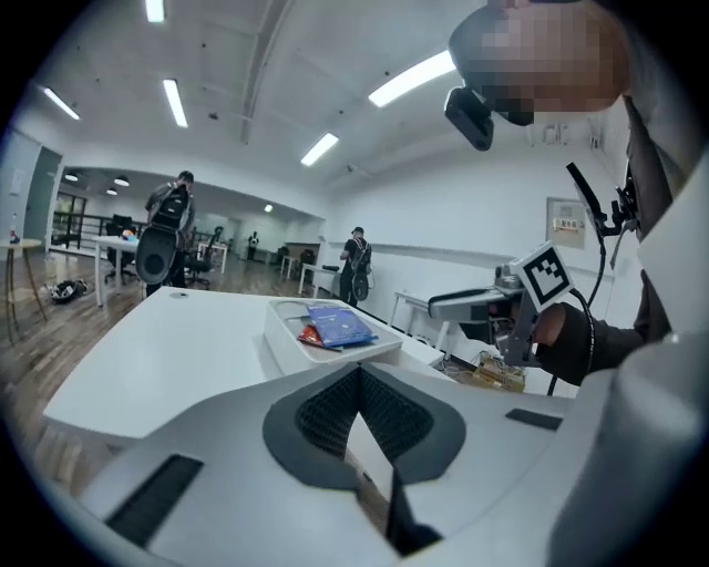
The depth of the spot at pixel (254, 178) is 329.6 cm.
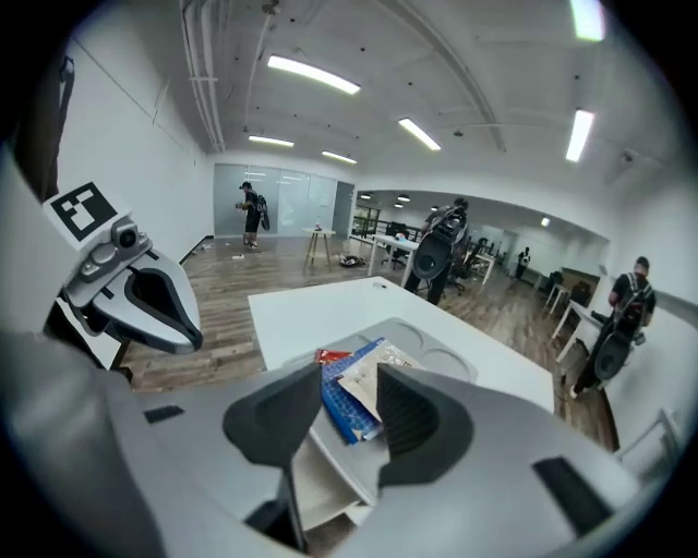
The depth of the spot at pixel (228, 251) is 317.4 cm.
